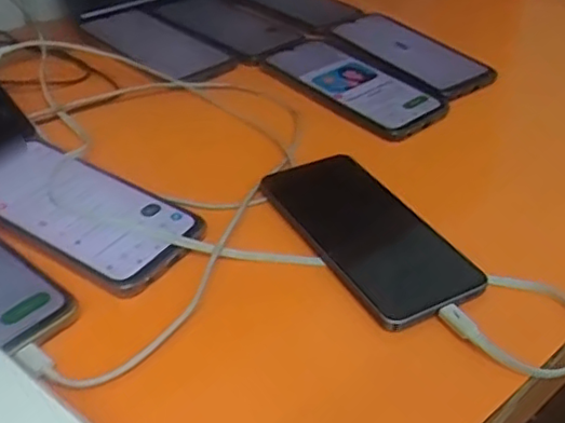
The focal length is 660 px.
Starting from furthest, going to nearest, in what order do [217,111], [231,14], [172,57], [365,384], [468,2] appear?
1. [468,2]
2. [231,14]
3. [172,57]
4. [217,111]
5. [365,384]

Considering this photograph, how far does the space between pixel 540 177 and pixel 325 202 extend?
2.526 ft

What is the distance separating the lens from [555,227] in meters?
1.272

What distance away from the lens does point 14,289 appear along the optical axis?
14.90 inches

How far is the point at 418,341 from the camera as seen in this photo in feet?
1.252

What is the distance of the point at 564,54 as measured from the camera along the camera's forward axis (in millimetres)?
899

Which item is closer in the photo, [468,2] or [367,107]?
[367,107]

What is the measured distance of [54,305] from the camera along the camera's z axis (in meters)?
0.375

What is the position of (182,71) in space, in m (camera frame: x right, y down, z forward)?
(-0.092, -0.129, 0.609)

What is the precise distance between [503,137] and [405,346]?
0.895 m

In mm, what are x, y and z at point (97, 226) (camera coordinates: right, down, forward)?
(-118, 9, 423)

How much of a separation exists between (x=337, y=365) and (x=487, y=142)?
953 millimetres

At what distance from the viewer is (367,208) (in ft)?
1.882

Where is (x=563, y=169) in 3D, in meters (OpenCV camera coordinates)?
(0.483, -0.071, 1.130)

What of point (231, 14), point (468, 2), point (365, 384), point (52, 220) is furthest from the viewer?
point (468, 2)

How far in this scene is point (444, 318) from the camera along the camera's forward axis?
0.378 metres

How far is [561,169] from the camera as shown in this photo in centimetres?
113.5

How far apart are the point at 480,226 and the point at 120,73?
3.237 feet

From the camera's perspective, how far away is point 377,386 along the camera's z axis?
384mm

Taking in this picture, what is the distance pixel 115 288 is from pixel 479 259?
119.4 centimetres

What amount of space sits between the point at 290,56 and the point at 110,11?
0.680ft

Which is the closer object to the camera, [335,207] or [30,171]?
[30,171]
